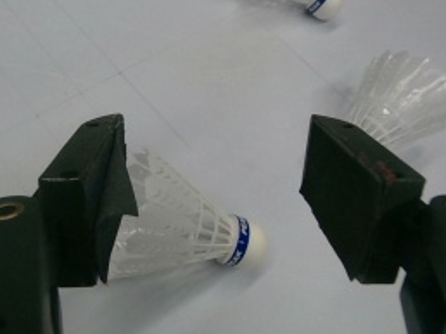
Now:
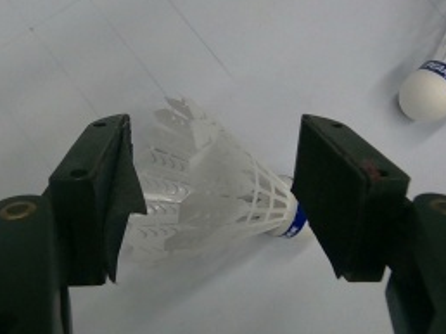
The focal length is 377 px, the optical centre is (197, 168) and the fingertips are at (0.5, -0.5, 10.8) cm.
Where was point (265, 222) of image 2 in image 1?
[212, 245]
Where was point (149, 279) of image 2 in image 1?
[117, 308]
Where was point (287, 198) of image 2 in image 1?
[231, 226]
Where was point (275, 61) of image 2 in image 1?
[224, 137]
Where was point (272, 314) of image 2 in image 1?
out of view
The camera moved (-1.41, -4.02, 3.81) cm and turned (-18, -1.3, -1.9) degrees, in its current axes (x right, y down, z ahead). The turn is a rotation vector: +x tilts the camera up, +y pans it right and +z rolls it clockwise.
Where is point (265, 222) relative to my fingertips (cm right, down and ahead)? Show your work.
In image 1: (212, 245)
Lens distortion: small
Corrected for the turn = (212, 245) rotated by (18, 1.3, 1.9) degrees = (220, 126)
Shift in y = 126 − 222 = -96 px
Pixels from centre = 126 − 168 = -42 px
Depth = (focal length × move down − pixels from centre × move ahead) ÷ shift = (377 × (-4.02) − (-42) × 3.81) ÷ (-96) = (-1515.54 − (-160.02)) ÷ (-96) = -1355.52 ÷ (-96) = 14.1 cm
Right of the camera = (x − centre x) × depth ÷ focal length = (265 − 197) × 14.1 ÷ 377 = 2.5 cm
Down from the camera = (y − centre y) × depth ÷ focal length = (222 − 168) × 14.1 ÷ 377 = 2.0 cm
From the fingertips = (right, down, depth) − fingertips = (2.5, 2.0, 14.1) − (0.5, -0.5, 10.8) = (2.0, 2.5, 3.3) cm
Is that point where the fingertips would close? no
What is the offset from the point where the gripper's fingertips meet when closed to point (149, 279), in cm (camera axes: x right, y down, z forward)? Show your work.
In image 1: (117, 308)
Lens distortion: small
Corrected for the turn = (117, 308) rotated by (18, 1.3, 1.9) degrees = (128, 181)
Shift in y = 181 − 279 = -98 px
Pixels from centre = 181 − 168 = 13 px
Depth = (focal length × move down − pixels from centre × move ahead) ÷ shift = (377 × (-4.02) − 13 × 3.81) ÷ (-98) = (-1515.54 − 49.53) ÷ (-98) = -1565.07 ÷ (-98) = 16.0 cm
Right of the camera = (x − centre x) × depth ÷ focal length = (149 − 197) × 16.0 ÷ 377 = -2.0 cm
Down from the camera = (y − centre y) × depth ÷ focal length = (279 − 168) × 16.0 ÷ 377 = 4.7 cm
From the fingertips = (right, down, depth) − fingertips = (-2.0, 4.7, 16.0) − (0.5, -0.5, 10.8) = (-2.5, 5.2, 5.2) cm
Is that point where the fingertips would close? no
